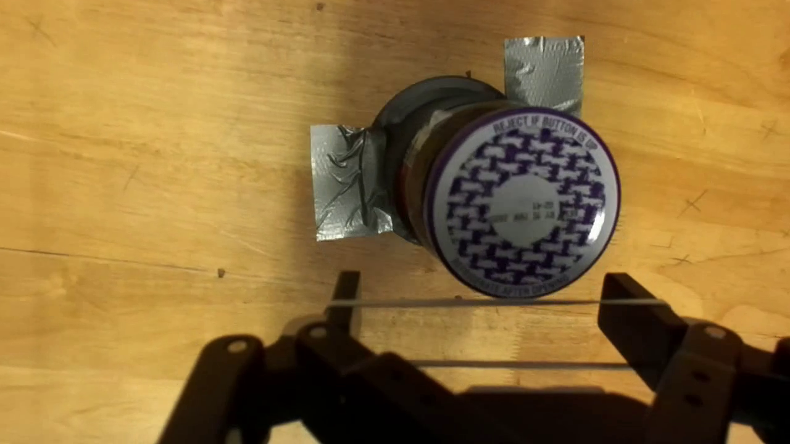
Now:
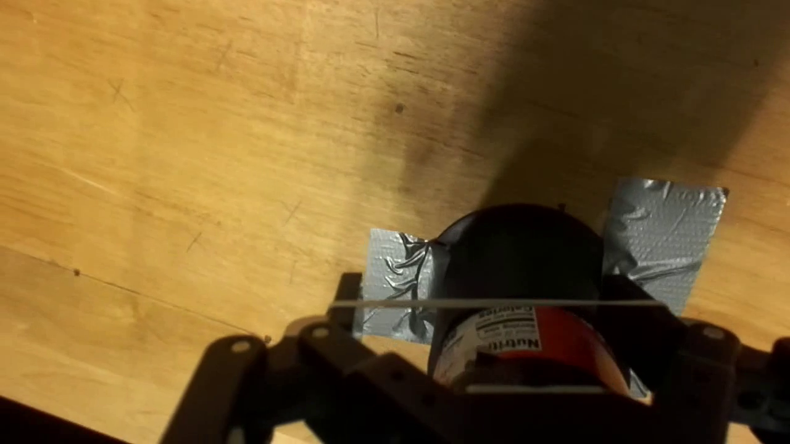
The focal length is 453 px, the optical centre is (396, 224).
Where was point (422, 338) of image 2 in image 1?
[375, 227]
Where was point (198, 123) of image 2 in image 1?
[127, 47]
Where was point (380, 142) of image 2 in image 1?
[308, 40]
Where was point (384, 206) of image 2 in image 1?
[320, 102]
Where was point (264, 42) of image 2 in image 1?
out of view
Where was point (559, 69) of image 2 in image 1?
out of view
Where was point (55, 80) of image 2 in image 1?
out of view
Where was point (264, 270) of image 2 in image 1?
[210, 194]
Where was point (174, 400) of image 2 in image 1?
[118, 383]
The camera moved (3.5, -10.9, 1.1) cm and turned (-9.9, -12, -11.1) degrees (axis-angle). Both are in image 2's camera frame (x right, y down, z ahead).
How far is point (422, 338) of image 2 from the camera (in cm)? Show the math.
In image 1: (375, 227)
Lens distortion: small
With the camera's turn undone = (375, 227) rotated by (9.9, 12, 11.1) degrees = (478, 153)
Shift in y = 153 - 338 = -185 px
Pixels from centre = 153 - 224 = -71 px
Depth = (focal length * move down - pixels from centre * move ahead) / shift = (453 * (-10.9) - (-71) * 1.1) / (-185) = (-4937.7 - (-78.1)) / (-185) = -4859.6 / (-185) = 26.3 cm
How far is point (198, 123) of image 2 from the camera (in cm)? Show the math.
In image 1: (127, 47)
Lens distortion: small
With the camera's turn undone = (127, 47) rotated by (9.9, 12, 11.1) degrees = (269, -70)
Shift in y = -70 - 123 = -193 px
Pixels from centre = -70 - 224 = -294 px
Depth = (focal length * move down - pixels from centre * move ahead) / shift = (453 * (-10.9) - (-294) * 1.1) / (-193) = (-4937.7 - (-323.4)) / (-193) = -4614.3 / (-193) = 23.9 cm
